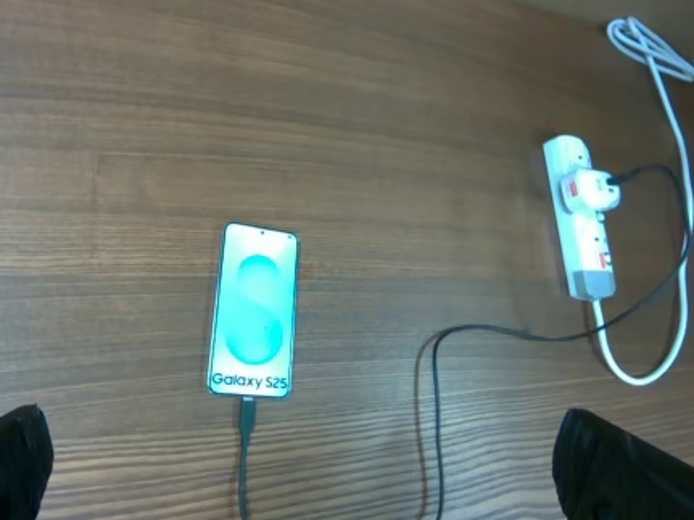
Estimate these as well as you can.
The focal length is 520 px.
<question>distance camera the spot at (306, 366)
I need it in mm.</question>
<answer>Approx. 459 millimeters</answer>
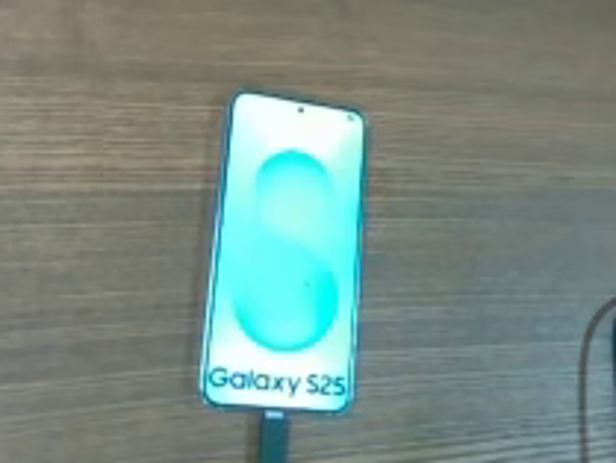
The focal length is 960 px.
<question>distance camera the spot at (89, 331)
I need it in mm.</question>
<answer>Approx. 420 millimeters</answer>
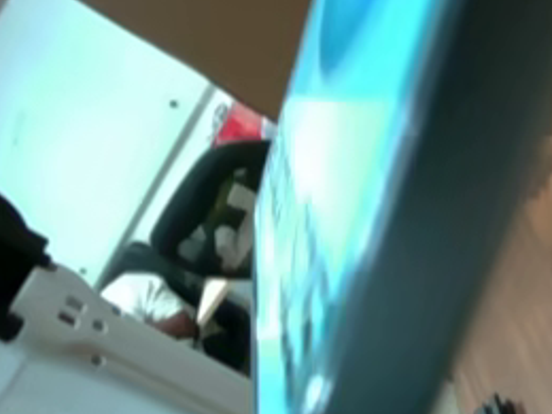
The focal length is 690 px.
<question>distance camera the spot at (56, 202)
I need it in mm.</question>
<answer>Approx. 2629 millimeters</answer>
